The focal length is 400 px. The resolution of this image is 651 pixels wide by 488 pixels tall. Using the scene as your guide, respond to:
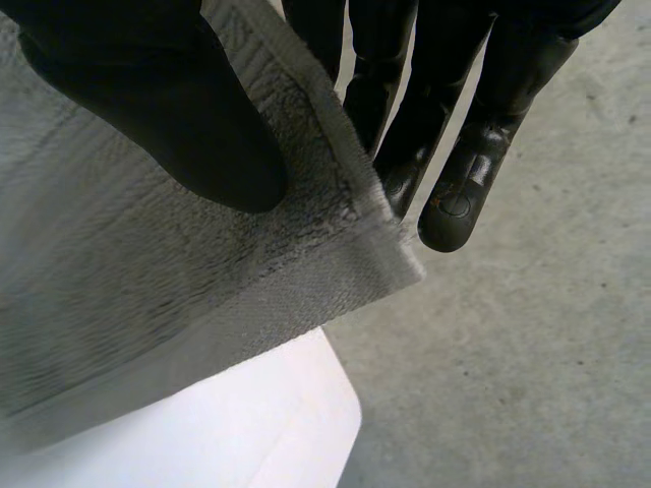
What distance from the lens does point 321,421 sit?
2.087 ft

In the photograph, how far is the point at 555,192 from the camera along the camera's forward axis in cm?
61.6

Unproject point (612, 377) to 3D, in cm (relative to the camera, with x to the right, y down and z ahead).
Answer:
(46.3, 21.8, 63.2)

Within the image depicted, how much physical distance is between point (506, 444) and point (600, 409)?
6.52 inches

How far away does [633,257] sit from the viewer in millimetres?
596

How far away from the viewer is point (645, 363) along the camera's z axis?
61.3 cm

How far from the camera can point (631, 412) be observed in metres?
0.631

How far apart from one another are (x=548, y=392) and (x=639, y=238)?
0.937 ft

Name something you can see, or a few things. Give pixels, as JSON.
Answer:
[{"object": "towel", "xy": [152, 294]}]

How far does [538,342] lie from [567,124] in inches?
13.72

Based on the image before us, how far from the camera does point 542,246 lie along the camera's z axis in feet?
2.082

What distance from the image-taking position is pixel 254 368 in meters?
0.549

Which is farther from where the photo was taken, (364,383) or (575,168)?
(364,383)

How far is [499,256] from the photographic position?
25.92 inches

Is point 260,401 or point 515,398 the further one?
point 515,398

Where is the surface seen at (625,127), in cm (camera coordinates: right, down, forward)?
(43.8, -16.3, 57.2)

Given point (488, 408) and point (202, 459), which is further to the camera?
point (488, 408)

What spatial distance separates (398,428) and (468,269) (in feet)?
1.121
